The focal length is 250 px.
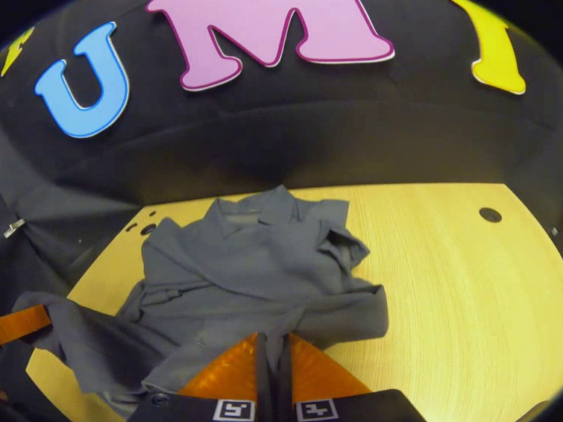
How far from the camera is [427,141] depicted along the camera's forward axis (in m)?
0.41

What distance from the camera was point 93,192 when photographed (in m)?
0.61

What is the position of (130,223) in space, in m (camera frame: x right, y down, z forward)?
(-0.489, 0.034, 0.665)

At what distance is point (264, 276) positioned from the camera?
0.34 meters

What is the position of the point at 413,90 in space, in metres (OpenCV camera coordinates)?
(0.232, -0.247, 0.324)

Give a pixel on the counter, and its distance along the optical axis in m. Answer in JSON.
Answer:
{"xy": [464, 296], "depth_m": 0.255}

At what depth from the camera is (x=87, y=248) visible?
72.2 centimetres

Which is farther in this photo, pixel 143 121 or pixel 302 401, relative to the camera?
pixel 143 121

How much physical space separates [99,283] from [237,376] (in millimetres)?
573

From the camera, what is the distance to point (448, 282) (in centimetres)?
28.5

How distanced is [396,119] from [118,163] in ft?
2.17

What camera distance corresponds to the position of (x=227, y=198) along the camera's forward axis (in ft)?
2.08

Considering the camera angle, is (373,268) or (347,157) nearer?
(373,268)

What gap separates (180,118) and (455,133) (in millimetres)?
563

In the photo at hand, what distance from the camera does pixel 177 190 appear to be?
62.1 centimetres

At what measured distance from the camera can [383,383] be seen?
0.19 meters

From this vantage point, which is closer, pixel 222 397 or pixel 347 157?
pixel 222 397

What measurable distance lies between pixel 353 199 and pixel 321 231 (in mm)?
217
